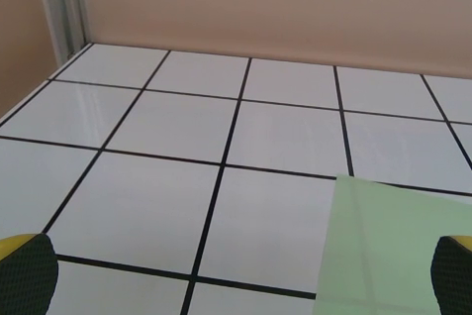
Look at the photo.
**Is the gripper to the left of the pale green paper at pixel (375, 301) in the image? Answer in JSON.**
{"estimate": true}

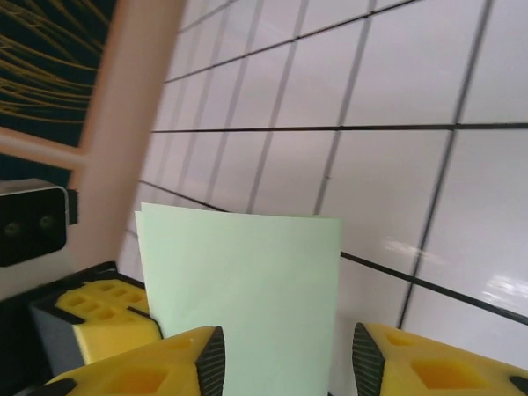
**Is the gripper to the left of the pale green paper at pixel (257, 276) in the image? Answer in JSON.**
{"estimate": false}

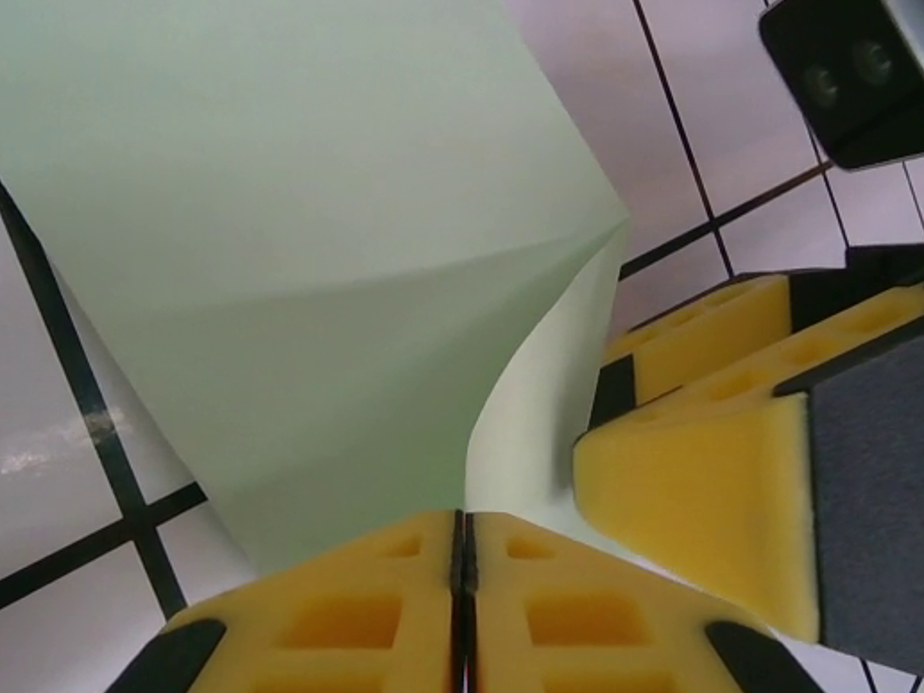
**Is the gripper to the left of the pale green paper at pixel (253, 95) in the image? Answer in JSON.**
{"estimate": false}

